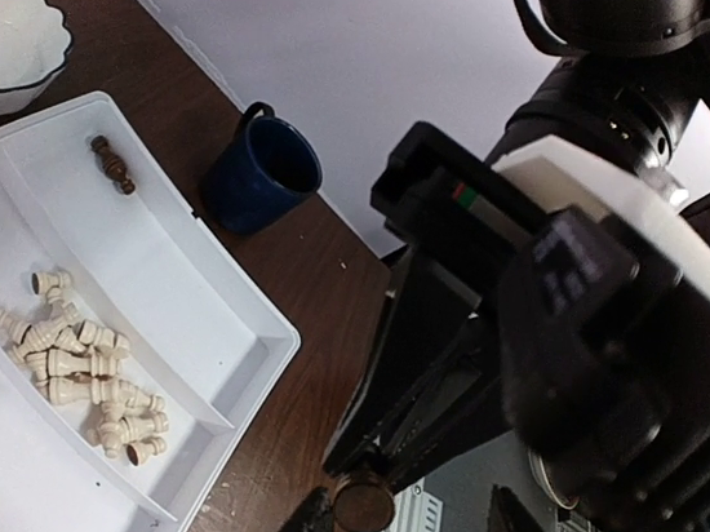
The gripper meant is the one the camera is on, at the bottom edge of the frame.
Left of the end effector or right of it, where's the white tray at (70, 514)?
left

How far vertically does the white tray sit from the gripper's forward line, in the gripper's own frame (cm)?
11 centimetres down

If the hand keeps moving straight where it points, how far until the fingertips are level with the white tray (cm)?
4 centimetres

